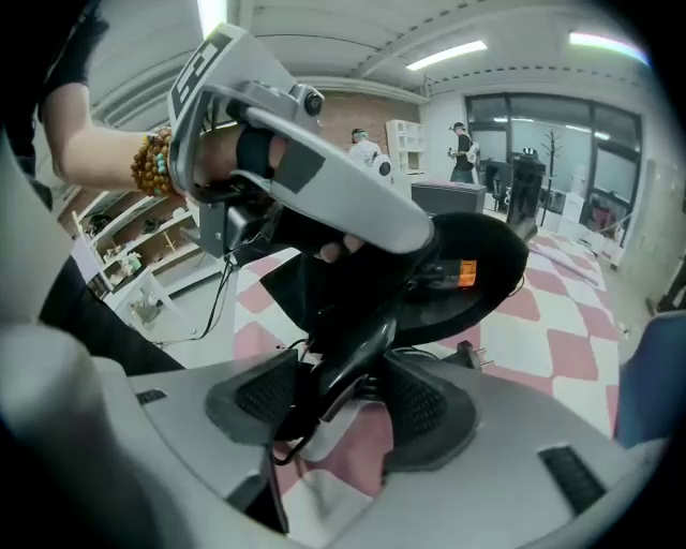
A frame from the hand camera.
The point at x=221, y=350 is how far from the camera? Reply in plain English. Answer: The distance from the camera to the point at x=221, y=350 comes out to 109.0 centimetres.
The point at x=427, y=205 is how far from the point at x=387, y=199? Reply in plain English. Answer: The point at x=387, y=199 and the point at x=427, y=205 are 47.5 centimetres apart.
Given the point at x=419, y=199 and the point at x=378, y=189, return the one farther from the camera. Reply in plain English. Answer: Checking the point at x=419, y=199 against the point at x=378, y=189, the farther from the camera turns out to be the point at x=419, y=199.
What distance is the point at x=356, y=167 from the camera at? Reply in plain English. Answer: The distance from the camera to the point at x=356, y=167 is 6.4 centimetres.
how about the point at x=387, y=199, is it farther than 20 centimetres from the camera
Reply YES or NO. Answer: NO.
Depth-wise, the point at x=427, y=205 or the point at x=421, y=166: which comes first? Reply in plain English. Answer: Of the point at x=427, y=205 and the point at x=421, y=166, nearest the camera position is the point at x=427, y=205.
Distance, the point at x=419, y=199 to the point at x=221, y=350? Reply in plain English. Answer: In the real scene, the point at x=419, y=199 and the point at x=221, y=350 are separated by 165.6 centimetres, point to point.
